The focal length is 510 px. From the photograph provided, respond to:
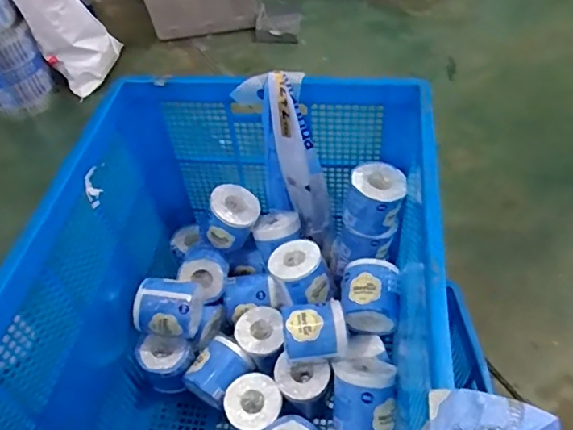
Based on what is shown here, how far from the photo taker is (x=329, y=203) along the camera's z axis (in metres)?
1.071

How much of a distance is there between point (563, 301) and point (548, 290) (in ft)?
0.209

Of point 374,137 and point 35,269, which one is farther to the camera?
point 374,137

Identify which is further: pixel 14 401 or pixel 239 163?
pixel 239 163

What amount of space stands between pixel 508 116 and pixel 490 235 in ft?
2.529

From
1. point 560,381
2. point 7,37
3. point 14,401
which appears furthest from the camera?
point 7,37

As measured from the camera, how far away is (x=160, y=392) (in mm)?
1021

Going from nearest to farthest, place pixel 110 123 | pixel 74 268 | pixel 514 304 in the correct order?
pixel 74 268
pixel 110 123
pixel 514 304

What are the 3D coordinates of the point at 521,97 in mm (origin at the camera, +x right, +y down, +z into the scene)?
(1137, -571, 2454)

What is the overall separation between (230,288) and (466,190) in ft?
4.430

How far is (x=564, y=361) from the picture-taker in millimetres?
1611

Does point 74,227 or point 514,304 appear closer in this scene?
point 74,227

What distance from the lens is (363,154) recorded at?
97.7 centimetres

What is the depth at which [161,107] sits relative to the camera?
939mm

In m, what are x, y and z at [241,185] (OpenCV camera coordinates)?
(-0.097, -0.063, 1.090)

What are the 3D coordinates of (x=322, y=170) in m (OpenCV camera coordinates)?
(0.073, -0.089, 1.017)

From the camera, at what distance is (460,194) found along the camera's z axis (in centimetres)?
208.7

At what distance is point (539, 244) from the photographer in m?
1.829

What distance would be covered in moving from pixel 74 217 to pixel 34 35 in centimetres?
216.6

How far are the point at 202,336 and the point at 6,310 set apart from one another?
0.462m

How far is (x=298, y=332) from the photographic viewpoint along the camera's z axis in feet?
2.947

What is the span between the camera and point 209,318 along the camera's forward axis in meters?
1.054

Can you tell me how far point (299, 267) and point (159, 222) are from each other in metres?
0.343
